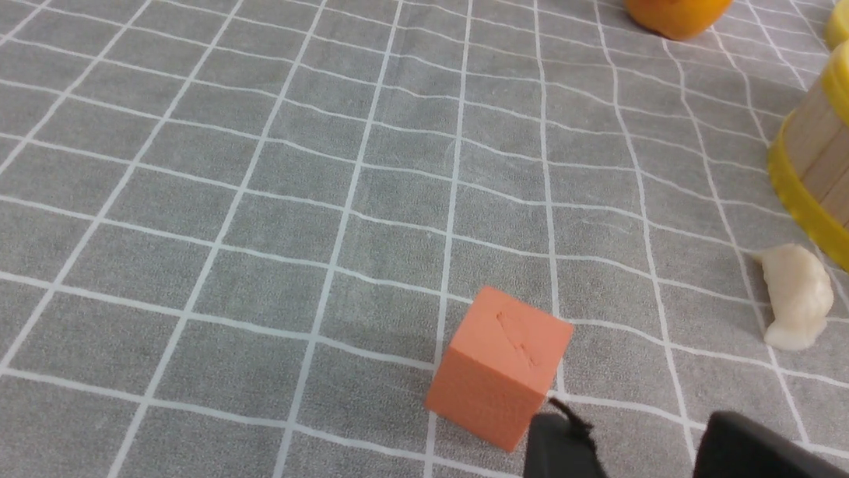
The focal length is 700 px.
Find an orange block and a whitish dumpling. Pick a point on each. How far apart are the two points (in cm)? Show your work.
Orange block: at (499, 366), depth ≈ 22.5 cm
Whitish dumpling: at (794, 296), depth ≈ 30.8 cm
Gap across the image ≈ 14.6 cm
Depth gap = 30.8 - 22.5 = 8.3 cm
Straight-line distance = √(gap across the image² + depth gap²) = √(14.6² + 8.3²) = 16.8 cm
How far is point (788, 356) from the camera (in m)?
0.309
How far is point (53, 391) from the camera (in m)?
0.226
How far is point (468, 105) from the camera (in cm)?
40.5
